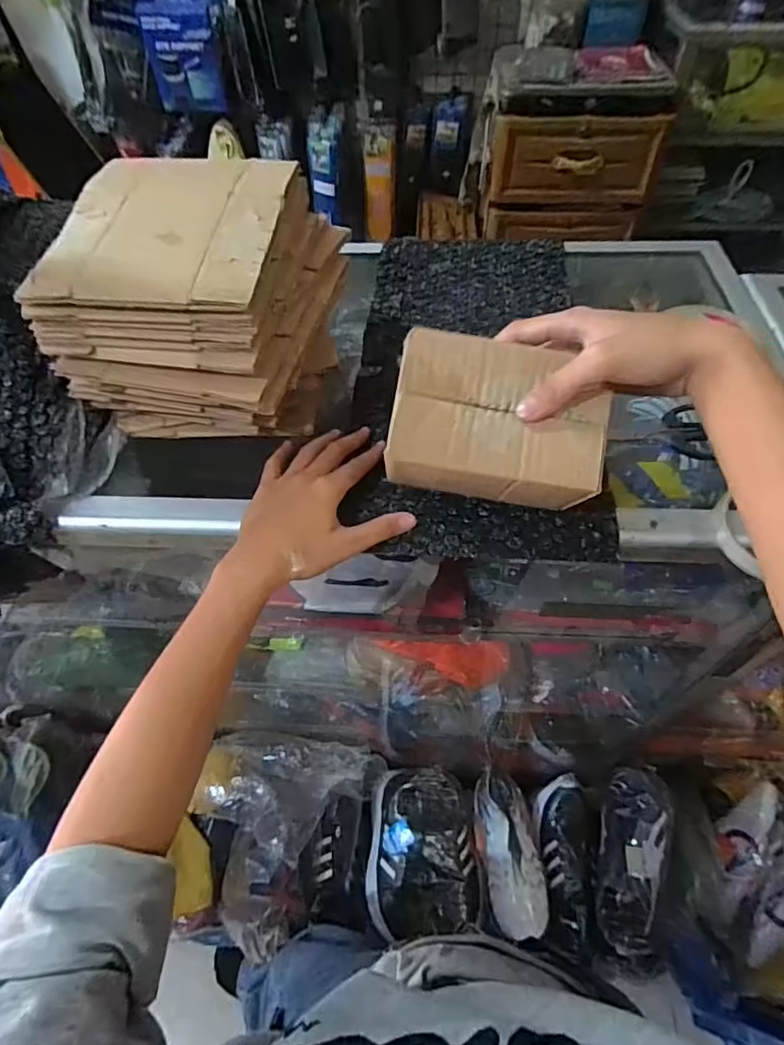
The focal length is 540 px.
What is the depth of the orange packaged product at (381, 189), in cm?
169.5
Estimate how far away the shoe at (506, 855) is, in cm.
93.6
